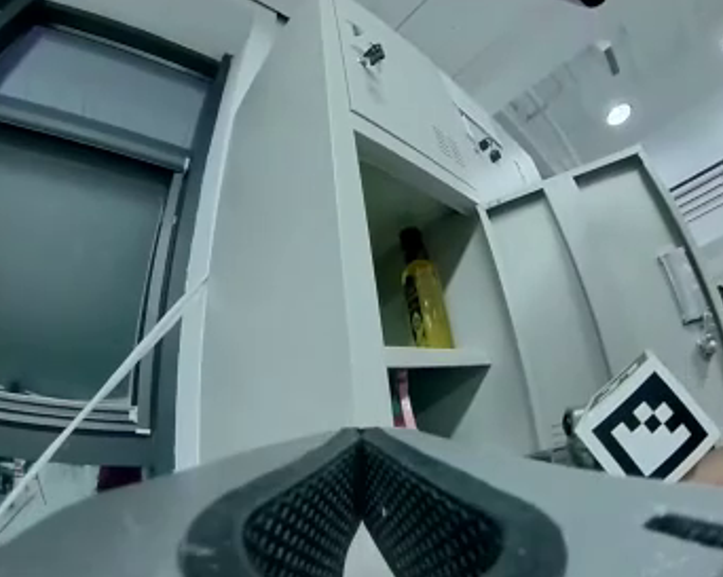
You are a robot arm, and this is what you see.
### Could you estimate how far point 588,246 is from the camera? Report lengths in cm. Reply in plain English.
The estimated depth of point 588,246 from the camera is 36.8 centimeters.

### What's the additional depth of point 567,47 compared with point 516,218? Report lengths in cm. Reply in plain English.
The difference in camera distance, point 567,47 minus point 516,218, is 88.8 centimeters.

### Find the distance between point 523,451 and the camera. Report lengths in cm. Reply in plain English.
Point 523,451 has a depth from the camera of 36.5 centimeters.

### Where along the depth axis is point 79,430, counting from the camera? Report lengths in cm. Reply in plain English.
Seen from the camera, point 79,430 lies at a depth of 54.0 centimeters.

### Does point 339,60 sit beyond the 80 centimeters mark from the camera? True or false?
false

